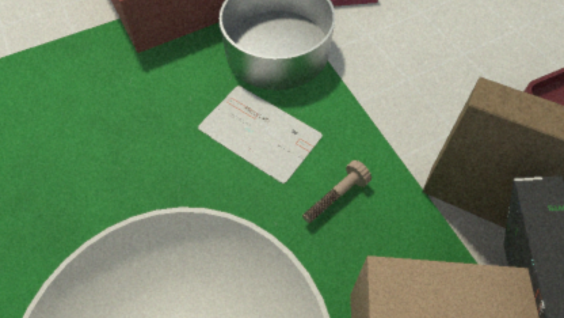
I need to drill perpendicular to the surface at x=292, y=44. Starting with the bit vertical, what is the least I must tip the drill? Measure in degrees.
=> 0°
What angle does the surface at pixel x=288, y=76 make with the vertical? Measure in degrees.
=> 2°
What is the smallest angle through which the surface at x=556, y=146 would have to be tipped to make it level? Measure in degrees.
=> 89°
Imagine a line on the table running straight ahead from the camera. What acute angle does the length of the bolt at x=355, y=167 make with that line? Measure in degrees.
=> 47°
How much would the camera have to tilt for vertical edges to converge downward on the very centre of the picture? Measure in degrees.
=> 30°
